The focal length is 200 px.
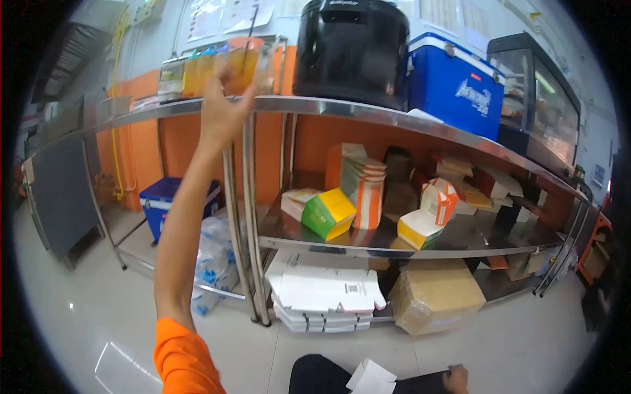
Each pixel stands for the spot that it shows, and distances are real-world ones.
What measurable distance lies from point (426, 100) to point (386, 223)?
1.977 feet

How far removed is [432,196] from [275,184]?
2.575 feet

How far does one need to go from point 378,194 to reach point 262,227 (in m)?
0.39

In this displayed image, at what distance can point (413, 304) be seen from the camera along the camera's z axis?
582 millimetres

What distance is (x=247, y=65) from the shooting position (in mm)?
379

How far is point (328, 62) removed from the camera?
48.8 centimetres

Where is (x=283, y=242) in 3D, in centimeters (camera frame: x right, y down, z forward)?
(-9.7, 12.0, 53.8)

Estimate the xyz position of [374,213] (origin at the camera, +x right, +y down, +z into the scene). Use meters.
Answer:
(0.174, 0.044, 0.619)

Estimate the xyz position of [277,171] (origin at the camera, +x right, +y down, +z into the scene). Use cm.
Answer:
(-22.8, -15.0, 107.5)

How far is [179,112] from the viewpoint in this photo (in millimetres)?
977

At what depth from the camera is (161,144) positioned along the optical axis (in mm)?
1115

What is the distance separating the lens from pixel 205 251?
0.72 meters

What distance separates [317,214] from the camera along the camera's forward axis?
0.55m

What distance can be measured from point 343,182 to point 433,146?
556 mm

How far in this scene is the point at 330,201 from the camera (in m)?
0.54

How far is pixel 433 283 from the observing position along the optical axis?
2.054 feet

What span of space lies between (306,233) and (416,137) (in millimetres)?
710
